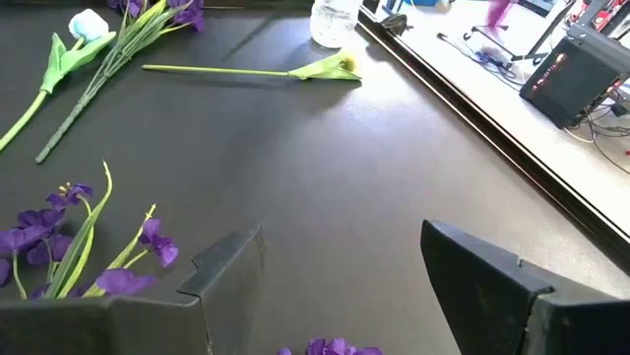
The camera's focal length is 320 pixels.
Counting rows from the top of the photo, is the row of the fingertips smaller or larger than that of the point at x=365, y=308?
Smaller
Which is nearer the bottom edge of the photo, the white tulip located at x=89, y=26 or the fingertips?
The fingertips
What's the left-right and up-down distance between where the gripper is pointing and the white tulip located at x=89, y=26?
Left 28.0 centimetres, then up 9.2 centimetres
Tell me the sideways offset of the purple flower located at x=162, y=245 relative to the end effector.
Left 11.3 centimetres
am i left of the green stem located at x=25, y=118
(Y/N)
N
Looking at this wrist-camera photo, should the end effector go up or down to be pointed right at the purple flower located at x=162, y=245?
Down
